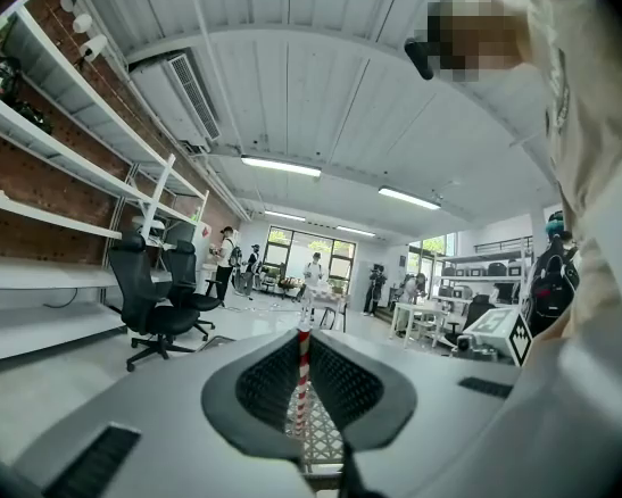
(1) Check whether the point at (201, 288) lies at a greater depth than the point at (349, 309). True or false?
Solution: False
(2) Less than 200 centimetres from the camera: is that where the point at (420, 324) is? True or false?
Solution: False
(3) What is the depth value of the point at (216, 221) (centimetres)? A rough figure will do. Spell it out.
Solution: Three hundred ninety-eight centimetres
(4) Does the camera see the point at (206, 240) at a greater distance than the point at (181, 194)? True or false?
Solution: True
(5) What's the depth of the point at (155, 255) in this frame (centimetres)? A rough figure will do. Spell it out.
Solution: Two hundred four centimetres
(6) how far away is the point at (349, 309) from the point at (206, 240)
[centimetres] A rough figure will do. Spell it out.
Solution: Four hundred fourteen centimetres
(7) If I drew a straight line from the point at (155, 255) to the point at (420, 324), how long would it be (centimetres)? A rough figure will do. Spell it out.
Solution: Four hundred ninety-four centimetres
